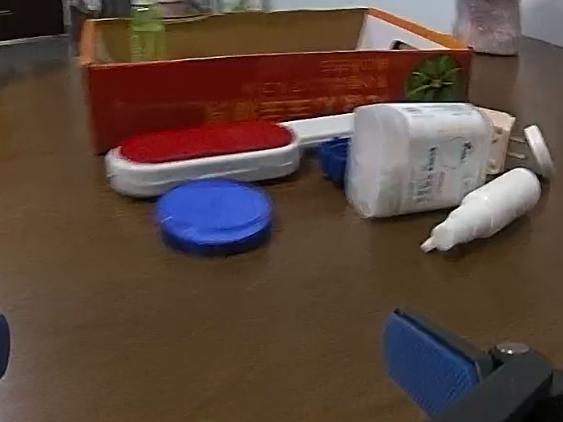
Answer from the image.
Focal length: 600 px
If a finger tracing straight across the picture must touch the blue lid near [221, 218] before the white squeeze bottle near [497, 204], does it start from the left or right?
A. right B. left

B

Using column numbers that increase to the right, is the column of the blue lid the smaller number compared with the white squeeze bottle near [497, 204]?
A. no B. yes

B

